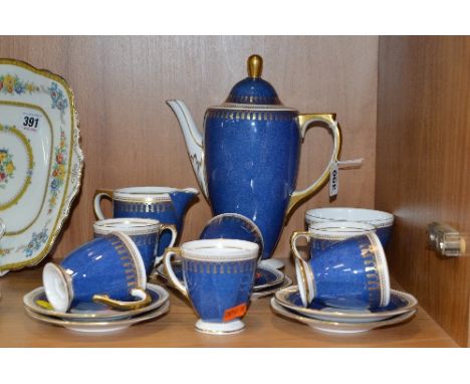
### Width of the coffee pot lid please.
Probably around 4.9 cm.

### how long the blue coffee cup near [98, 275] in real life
close to 8.6 cm

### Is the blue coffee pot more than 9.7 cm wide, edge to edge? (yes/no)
yes

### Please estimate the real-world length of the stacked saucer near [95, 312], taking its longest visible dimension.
I'd say 11.9 cm.

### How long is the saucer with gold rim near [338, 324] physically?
Roughly 11.4 cm.

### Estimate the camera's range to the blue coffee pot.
113.9 cm.

